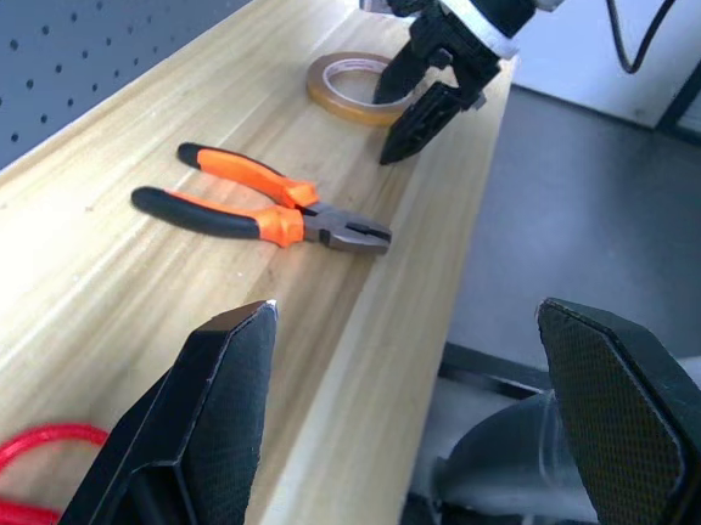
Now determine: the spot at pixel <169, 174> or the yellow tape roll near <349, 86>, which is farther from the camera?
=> the yellow tape roll near <349, 86>
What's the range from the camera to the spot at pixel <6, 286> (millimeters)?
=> 251 millimeters
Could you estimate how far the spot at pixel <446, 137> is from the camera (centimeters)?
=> 39.6 centimeters
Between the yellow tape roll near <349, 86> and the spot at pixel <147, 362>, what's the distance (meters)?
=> 0.304 meters
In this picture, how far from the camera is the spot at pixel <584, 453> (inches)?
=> 3.2 inches
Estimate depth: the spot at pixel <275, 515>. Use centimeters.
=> 19.4 centimeters
